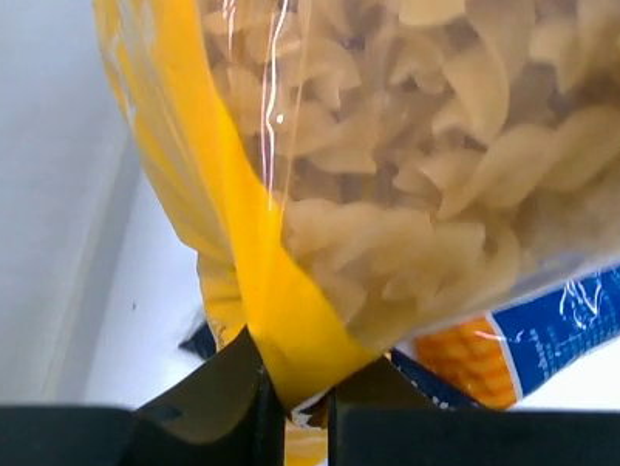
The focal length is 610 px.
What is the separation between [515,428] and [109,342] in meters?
0.418

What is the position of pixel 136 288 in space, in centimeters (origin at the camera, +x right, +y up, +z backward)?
(-12.3, -4.0, -44.0)

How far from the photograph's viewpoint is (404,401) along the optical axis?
3.11 inches

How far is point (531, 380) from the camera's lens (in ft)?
1.275

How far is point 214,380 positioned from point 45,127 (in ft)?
1.259

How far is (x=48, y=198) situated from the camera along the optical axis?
0.394m

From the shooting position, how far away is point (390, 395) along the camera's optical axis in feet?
0.268

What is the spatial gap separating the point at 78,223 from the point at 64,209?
14 mm

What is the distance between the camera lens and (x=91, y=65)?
17.81 inches

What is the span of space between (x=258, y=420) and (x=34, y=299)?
0.326 meters

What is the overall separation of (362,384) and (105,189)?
0.351 meters

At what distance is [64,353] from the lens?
351 mm

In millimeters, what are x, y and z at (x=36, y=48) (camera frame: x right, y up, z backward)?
(-204, 137, -459)

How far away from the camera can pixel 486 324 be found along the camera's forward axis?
0.388 m

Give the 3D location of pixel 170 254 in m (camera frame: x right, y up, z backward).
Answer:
(-0.103, -0.016, -0.455)

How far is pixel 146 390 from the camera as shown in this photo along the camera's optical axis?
0.403 meters

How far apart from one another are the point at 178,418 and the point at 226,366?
2.3cm

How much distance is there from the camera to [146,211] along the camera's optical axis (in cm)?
47.2
